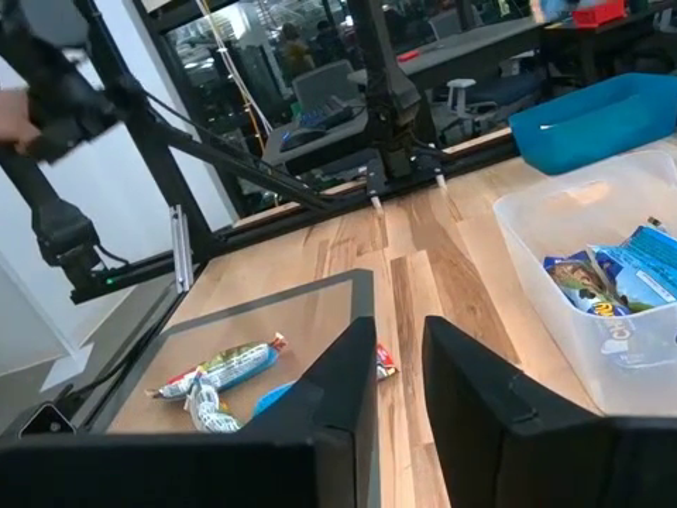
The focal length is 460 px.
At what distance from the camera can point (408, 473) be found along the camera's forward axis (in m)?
0.28

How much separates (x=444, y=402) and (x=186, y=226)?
75.5 centimetres

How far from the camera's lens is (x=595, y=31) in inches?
84.67

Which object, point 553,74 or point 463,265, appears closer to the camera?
point 463,265

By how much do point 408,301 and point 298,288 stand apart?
0.557 feet

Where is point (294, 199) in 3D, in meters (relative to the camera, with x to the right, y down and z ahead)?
(-0.074, -0.092, 0.783)

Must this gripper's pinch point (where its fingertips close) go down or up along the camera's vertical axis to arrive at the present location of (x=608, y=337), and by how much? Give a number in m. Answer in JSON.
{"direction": "down", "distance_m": 0.026}

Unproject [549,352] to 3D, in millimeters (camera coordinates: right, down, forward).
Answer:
(152, 71, 323)

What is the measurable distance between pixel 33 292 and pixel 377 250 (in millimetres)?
2924

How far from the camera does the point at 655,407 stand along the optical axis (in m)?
0.25

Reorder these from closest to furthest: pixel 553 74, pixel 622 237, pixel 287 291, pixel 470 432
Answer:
pixel 470 432
pixel 622 237
pixel 287 291
pixel 553 74

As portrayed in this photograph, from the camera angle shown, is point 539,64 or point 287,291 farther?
point 539,64

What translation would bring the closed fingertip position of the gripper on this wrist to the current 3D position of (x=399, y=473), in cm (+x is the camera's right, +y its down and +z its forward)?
(2.4, 11.7, 17.2)

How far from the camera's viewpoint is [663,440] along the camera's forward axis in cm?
3.4

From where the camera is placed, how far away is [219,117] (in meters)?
3.70

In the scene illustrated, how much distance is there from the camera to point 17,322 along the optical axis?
112.42 inches

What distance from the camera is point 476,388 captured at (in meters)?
0.07

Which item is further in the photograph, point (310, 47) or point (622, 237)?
point (310, 47)

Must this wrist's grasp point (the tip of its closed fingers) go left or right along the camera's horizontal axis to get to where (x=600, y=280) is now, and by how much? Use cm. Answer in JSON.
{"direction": "right", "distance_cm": 18.4}

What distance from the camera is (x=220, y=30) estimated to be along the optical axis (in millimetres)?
3448

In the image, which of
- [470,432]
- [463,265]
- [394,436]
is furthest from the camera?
[463,265]

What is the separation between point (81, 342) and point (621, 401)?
3377 mm

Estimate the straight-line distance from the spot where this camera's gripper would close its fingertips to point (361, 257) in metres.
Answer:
0.48

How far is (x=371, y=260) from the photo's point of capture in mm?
577

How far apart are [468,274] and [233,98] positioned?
3577 millimetres

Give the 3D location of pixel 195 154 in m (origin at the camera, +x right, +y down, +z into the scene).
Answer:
(-0.232, -0.161, 0.752)

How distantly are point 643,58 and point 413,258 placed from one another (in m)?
3.58
